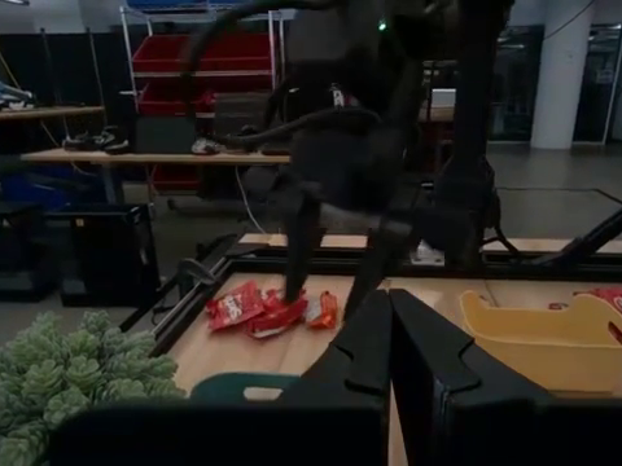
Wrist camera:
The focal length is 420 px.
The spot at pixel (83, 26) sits 3.84 metres from the camera.
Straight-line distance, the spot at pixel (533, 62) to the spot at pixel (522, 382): 5.25 metres.
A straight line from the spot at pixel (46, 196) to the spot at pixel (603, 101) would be 5.32 metres long.
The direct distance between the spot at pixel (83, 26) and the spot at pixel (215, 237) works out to 2.36 metres.
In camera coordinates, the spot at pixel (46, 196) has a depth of 2.86 metres.
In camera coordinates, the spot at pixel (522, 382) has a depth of 0.06 metres.
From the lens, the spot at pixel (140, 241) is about 2.32 metres away.
